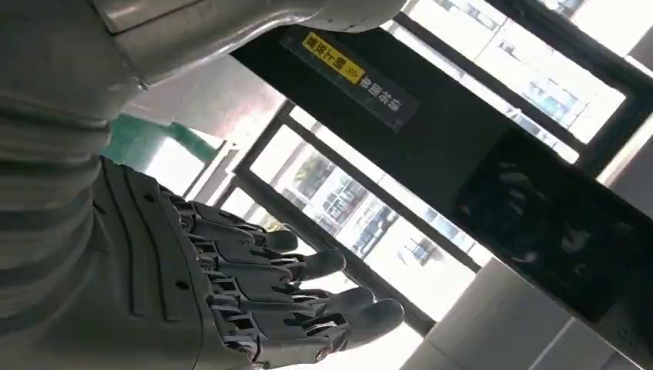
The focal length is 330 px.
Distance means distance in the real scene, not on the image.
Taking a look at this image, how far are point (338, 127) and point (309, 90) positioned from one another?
0.218ft

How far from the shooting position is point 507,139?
0.414 meters

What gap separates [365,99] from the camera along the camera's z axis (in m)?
0.445

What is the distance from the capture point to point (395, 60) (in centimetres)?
43.9

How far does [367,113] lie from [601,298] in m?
0.367

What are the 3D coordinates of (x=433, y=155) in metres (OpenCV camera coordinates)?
(0.138, -0.041, 0.429)

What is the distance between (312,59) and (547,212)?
0.361 m

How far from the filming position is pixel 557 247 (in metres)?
0.408

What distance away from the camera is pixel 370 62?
0.444 m

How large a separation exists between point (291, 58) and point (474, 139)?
10.57 inches

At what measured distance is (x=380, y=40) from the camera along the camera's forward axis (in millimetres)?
443

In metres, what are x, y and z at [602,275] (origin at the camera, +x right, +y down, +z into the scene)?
(0.335, 0.108, 0.400)

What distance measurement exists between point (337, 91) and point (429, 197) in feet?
0.613

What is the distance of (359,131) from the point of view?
1.466ft

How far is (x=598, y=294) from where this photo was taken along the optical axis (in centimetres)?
40.1

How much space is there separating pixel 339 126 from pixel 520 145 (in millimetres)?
231

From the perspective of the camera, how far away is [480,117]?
42.0 cm

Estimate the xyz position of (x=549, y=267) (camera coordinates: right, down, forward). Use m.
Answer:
(0.276, 0.100, 0.410)
